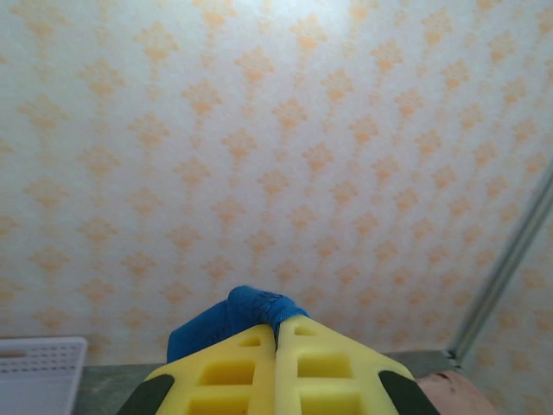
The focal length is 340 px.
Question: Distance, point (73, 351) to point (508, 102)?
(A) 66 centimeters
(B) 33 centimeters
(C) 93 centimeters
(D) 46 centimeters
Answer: (C)

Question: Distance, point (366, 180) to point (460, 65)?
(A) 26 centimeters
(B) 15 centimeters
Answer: (A)

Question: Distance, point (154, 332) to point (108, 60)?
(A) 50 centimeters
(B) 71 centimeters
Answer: (A)

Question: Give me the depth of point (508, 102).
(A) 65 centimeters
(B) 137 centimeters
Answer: (A)

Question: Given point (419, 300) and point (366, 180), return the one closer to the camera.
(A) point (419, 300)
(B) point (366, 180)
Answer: (B)

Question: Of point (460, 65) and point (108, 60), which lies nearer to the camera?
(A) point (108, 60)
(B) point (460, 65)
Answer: (A)

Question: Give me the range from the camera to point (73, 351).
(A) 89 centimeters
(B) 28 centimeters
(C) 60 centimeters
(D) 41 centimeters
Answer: (C)

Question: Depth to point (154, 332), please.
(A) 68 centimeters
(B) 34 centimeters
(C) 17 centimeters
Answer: (A)

